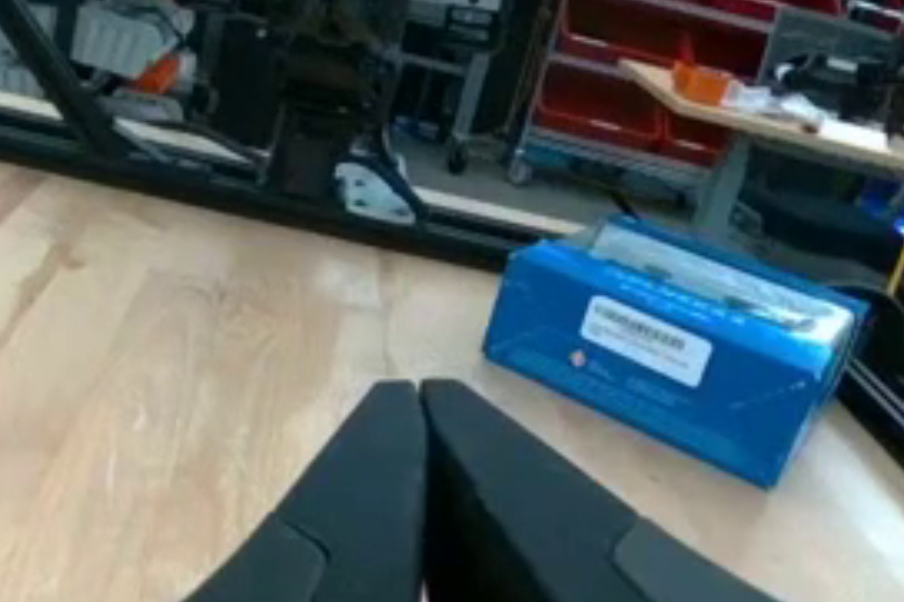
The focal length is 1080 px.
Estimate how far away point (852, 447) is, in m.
0.60
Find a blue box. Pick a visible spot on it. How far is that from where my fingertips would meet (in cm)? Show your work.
Where the fingertips would meet: pixel (402, 420), depth: about 10.9 cm
Blue box: pixel (669, 330), depth: about 54.2 cm
Forward = object depth - fingertip depth = 54.2 - 10.9 = 43.3 cm
Right of the fingertips: about 17.8 cm
Down from the fingertips: about 2.9 cm
Total distance = sqrt(forward^2 + right^2 + down^2) = sqrt(43.3^2 + 17.8^2 + 2.9^2) = 46.9 cm
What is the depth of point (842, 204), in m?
2.99
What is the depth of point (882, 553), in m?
0.49
